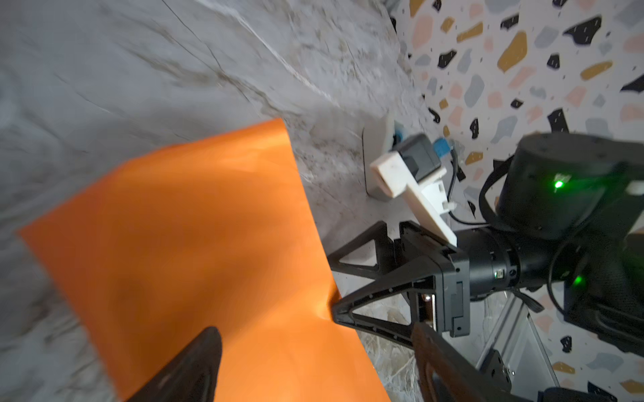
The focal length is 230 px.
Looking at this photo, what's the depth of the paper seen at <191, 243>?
138 mm.
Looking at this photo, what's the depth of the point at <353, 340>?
177 mm.
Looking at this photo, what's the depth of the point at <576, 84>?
403 mm.
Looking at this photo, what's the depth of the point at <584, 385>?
492 mm.
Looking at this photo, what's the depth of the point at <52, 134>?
171 mm.
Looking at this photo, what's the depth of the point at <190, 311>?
130 mm.
